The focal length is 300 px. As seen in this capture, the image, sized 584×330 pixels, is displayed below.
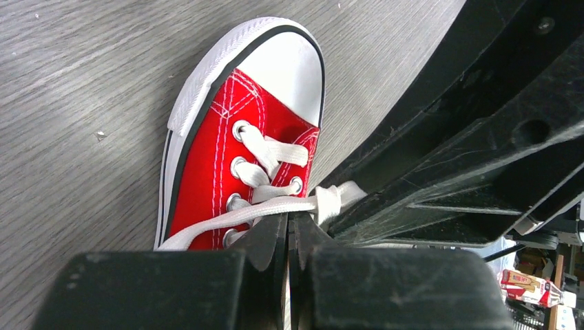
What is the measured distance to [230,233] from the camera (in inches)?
4.76

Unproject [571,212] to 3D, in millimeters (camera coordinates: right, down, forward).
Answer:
(316, 52, 332)

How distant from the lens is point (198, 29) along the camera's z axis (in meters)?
0.162

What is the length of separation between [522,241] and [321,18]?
368mm

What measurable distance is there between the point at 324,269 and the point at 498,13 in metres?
0.120

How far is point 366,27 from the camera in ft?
0.906

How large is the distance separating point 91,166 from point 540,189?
0.182 meters

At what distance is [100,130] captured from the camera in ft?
0.433

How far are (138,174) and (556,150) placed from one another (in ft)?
0.565

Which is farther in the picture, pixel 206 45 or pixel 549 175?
pixel 206 45

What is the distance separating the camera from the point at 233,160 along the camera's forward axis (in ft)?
0.416

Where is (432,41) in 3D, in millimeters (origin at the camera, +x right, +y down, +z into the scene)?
(183, -162, 384)

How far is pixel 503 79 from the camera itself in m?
0.115

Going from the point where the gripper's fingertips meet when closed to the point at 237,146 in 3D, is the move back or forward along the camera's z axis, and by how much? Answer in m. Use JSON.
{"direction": "back", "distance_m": 0.020}

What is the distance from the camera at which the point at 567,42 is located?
9.8cm

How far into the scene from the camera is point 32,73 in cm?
11.5

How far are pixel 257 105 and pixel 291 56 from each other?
34 mm

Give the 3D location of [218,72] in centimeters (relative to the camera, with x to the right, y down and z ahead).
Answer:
(-3.2, -4.1, 13.2)

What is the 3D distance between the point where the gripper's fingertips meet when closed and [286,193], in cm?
0.5

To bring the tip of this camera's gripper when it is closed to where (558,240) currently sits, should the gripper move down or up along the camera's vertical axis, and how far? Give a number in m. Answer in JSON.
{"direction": "down", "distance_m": 0.073}

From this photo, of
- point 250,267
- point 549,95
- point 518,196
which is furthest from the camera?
point 518,196

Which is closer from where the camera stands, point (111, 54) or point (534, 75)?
point (534, 75)

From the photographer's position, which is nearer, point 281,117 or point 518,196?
point 518,196

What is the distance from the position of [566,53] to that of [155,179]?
6.58 inches

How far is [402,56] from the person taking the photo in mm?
328

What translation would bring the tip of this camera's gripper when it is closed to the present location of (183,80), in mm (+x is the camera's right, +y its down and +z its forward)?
(-54, -64, 8)

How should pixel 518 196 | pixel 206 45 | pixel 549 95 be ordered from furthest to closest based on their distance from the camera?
pixel 206 45, pixel 518 196, pixel 549 95
